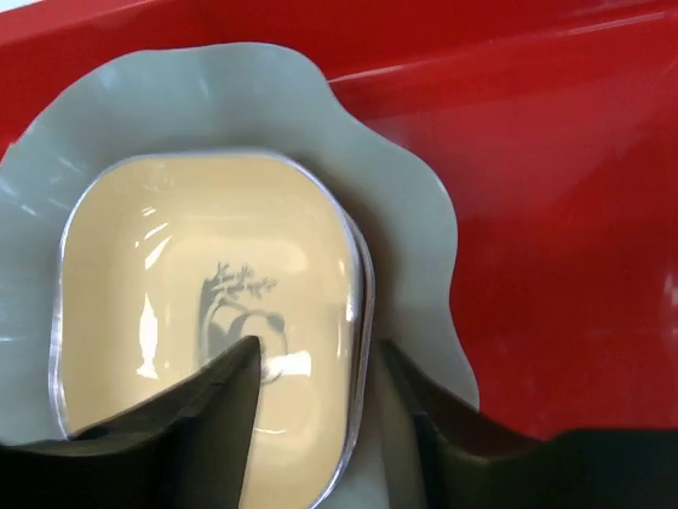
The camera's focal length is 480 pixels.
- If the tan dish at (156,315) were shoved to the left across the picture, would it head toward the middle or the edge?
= the edge
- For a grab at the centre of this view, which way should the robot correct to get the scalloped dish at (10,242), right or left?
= left
